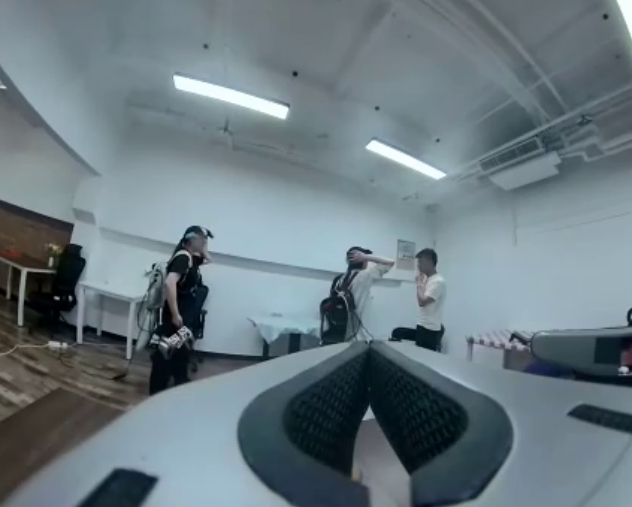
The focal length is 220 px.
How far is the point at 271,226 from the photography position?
3.748 metres

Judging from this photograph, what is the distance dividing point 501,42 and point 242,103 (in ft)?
9.337

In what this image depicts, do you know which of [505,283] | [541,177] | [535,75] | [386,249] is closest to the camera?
[535,75]

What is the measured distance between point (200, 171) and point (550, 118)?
517.8 centimetres

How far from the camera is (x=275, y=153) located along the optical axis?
366.6cm

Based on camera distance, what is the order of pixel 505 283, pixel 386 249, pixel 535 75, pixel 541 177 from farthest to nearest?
pixel 386 249 > pixel 505 283 > pixel 541 177 > pixel 535 75

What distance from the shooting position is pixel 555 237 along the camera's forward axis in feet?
7.028

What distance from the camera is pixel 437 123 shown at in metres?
2.608

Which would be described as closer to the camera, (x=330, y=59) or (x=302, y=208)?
(x=330, y=59)

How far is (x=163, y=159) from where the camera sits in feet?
10.918

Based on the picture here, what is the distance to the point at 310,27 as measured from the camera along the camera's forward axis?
5.626 feet

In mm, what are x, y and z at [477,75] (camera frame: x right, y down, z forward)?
(1755, -2038, 1686)

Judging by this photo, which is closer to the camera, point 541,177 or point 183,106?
point 541,177

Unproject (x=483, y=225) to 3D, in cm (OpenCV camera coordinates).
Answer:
(303.5, -47.2, 340.4)

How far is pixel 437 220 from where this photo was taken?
14.895 ft

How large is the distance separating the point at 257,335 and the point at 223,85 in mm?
3350

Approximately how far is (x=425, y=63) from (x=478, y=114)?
1.121 metres

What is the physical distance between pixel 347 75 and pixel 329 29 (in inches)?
22.60

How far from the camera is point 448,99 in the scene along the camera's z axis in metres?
2.160

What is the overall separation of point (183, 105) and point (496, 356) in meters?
6.403

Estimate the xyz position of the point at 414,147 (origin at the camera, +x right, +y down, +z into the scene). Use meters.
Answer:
(1.582, -1.756, 3.231)

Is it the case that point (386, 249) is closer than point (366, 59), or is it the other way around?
point (366, 59)

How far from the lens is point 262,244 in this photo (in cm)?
369.3
